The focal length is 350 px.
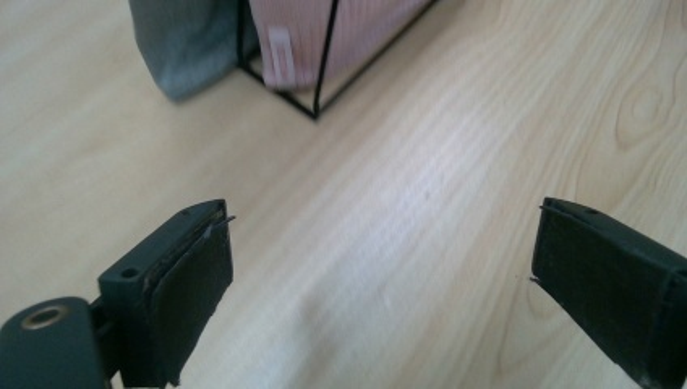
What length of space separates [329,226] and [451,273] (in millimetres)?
60

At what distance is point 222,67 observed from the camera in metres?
0.21

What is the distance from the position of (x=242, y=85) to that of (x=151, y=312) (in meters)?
0.17

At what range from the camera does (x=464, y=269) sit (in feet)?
0.51

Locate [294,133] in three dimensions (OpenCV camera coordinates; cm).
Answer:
(-2.8, -3.3, 19.4)

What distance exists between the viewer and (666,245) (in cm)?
15.3

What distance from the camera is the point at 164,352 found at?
2.56 inches

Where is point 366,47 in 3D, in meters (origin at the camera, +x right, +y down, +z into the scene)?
(0.014, -0.087, 0.209)

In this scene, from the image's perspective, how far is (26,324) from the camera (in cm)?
5.7

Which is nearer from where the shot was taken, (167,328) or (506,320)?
(167,328)

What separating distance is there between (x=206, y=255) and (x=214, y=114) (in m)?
0.14

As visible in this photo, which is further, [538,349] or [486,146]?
[486,146]

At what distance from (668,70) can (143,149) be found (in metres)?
0.29

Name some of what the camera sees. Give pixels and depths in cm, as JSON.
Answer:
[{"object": "pink cloth", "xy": [300, 31], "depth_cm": 16.7}]

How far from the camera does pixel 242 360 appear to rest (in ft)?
0.49

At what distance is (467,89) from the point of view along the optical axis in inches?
7.75

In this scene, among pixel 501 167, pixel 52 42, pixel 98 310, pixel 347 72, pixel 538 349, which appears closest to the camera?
pixel 98 310

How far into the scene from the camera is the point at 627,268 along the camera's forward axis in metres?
0.07
